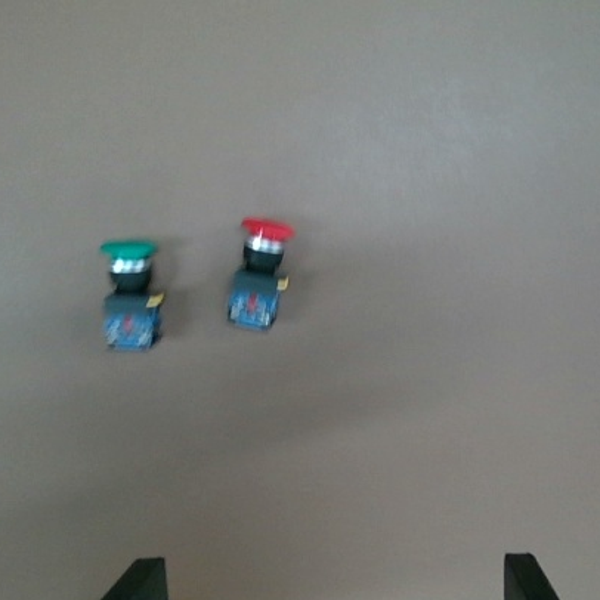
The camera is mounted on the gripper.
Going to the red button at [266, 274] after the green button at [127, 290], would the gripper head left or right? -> Right.
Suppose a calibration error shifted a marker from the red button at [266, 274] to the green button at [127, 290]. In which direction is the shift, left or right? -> Left.
